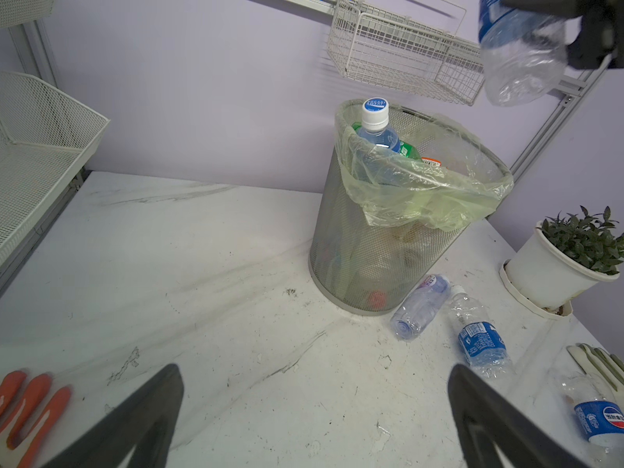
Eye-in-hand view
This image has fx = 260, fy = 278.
**Question:** What is the depth value of the point at (293, 63)? (Unit: cm)
**Answer:** 54.3 centimetres

**Question:** How distant is the orange glove seen at (7, 388) from the point at (31, 124)? (Unit: cm)
**Answer:** 31.5 centimetres

**Question:** Give me the depth of the point at (505, 116). (Unit: cm)
**Answer:** 70.8 centimetres

**Question:** i need the depth for the orange glove seen at (7, 388)
(Unit: cm)
**Answer:** 29.3 centimetres

**Question:** Can you tell how far the point at (594, 196) is from the camera? (Unit: cm)
**Answer:** 65.6 centimetres

**Question:** Is it the case that the point at (192, 133) is closer to the camera than the point at (31, 124)? Answer yes or no.
**Answer:** No

**Question:** What's the distance from my viewpoint to the point at (623, 240)? (Unit: cm)
**Answer:** 52.1 centimetres

**Question:** Find the depth of the point at (578, 403). (Unit: cm)
**Answer:** 46.3 centimetres

